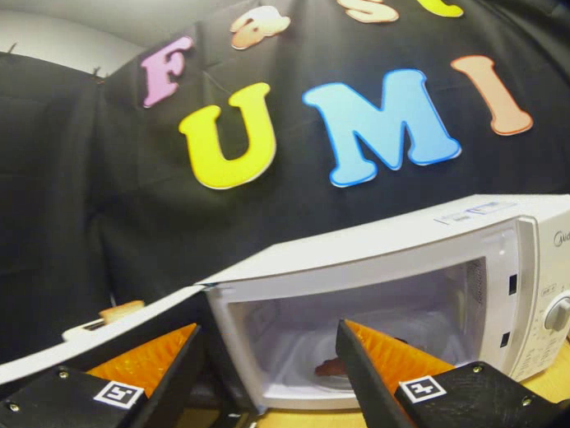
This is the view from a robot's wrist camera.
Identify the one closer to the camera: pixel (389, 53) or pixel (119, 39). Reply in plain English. Pixel (389, 53) and pixel (119, 39) differ in depth, and the closer of them is pixel (389, 53).
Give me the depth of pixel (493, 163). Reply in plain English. Looking through the camera, pixel (493, 163) is about 49.2 centimeters away.
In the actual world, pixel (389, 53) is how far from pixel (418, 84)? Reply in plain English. The distance separating pixel (389, 53) and pixel (418, 84) is roughly 14.1 centimeters.
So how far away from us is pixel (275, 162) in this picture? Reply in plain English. Pixel (275, 162) has a depth from the camera of 66.9 centimeters.
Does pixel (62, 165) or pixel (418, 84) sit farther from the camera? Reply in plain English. Of pixel (62, 165) and pixel (418, 84), the one farther from the camera is pixel (62, 165).
